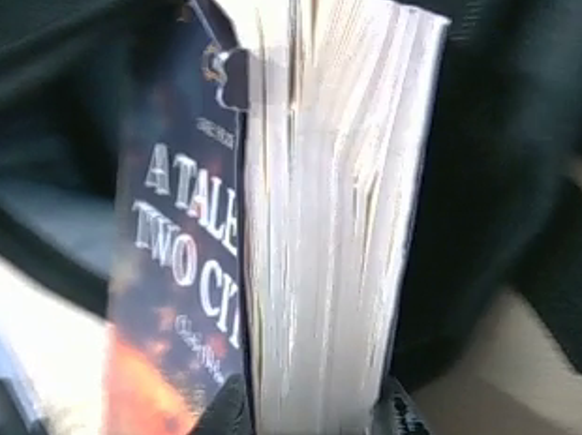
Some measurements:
Which lies at a shorter distance from the camera: the point at (537, 392) or the point at (171, 366)? Use a full sentence. Answer: Of the point at (537, 392) and the point at (171, 366), the one in front from the camera's view is the point at (537, 392).
I want to know how far the point at (169, 90) is from the camera. Use a full sentence. Answer: Measured from the camera, the point at (169, 90) is 7.5 inches away.
Based on this photo, what's the distance between the point at (64, 49) and the point at (76, 240)? Reply in plain English. Answer: Straight-line distance, the point at (64, 49) to the point at (76, 240): 3.6 inches.
Camera-to-point at (490, 21) range? Use a full sentence. Answer: In this image, the depth of the point at (490, 21) is roughly 6.0 inches.
Find the depth of the point at (64, 49). Use a full sentence. Answer: The range from the camera to the point at (64, 49) is 7.9 inches.
Range to the point at (76, 240)? Use a full sentence. Answer: The distance between the lens and the point at (76, 240) is 10.8 inches.
Where along the depth axis is the point at (308, 209), counting from the camera? Use a full sentence. Answer: The range from the camera to the point at (308, 209) is 4.3 inches.
Measure how far the point at (171, 366) and the point at (308, 209) are from each other. Use a full sentence. Answer: The point at (171, 366) and the point at (308, 209) sit about 3.7 inches from each other.
